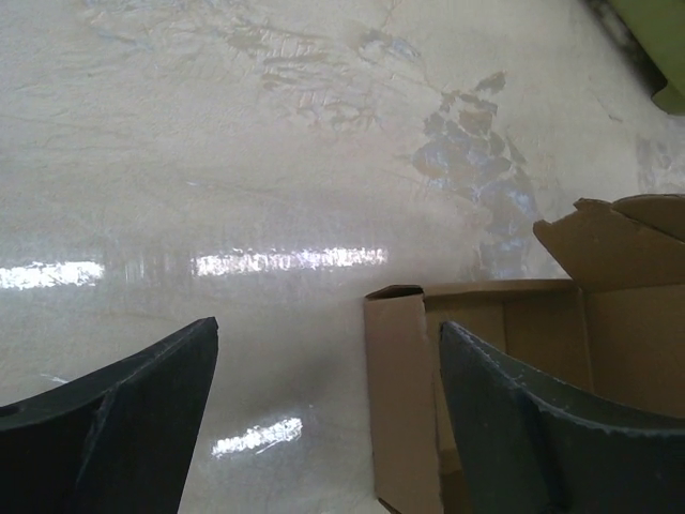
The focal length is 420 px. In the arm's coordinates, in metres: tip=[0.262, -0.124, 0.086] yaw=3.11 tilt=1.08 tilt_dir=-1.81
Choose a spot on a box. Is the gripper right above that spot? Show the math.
Box: at (576, 327)
Where the gripper would land: (279, 334)
Error right in the image ≈ 0.141 m
Error up in the image ≈ 0.003 m
Image right, in the arm's axes = (cos(yaw), sin(yaw)) = (cos(3.11), sin(3.11)) = (-1.000, 0.032)
Image up, in the arm's axes = (-sin(yaw), cos(yaw)) = (-0.032, -1.000)
Move = error right × image right + error up × image up = 0.141 × (-1.000, 0.032) + 0.003 × (-0.032, -1.000) = (-0.141, 0.002) m
Target = tip + move = (0.262, -0.124) + (-0.141, 0.002) = (0.121, -0.122) m
Length of the move = √((-0.141)² + 0.002²) = 0.141 m
Lined up (within 0.02 m)? 0.141 ≥ 0.02, so no
